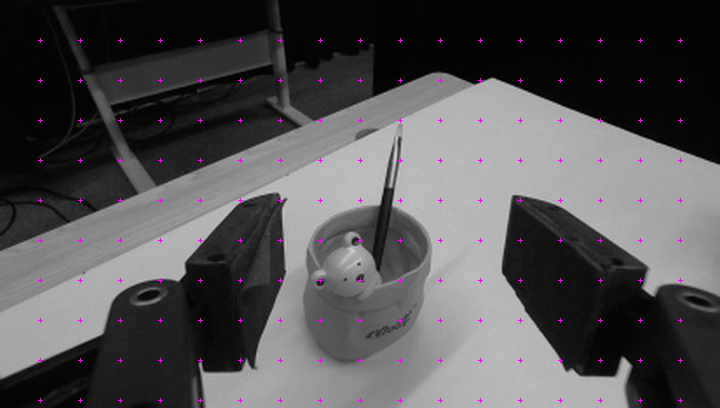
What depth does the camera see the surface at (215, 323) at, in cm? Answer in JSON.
{"answer_cm": 7.1}
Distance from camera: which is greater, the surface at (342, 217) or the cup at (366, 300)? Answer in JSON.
{"answer": "surface at (342, 217)"}
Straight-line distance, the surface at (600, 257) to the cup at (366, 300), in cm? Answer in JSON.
{"answer_cm": 15.6}
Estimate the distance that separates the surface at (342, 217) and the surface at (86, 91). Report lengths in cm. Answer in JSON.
{"answer_cm": 182.6}
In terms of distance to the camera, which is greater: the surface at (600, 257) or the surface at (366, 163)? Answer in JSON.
{"answer": "surface at (366, 163)"}
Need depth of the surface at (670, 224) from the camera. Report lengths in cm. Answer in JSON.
{"answer_cm": 36.8}
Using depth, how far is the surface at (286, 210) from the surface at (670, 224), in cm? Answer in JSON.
{"answer_cm": 37.4}
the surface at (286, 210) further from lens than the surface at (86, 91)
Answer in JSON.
{"answer": false}
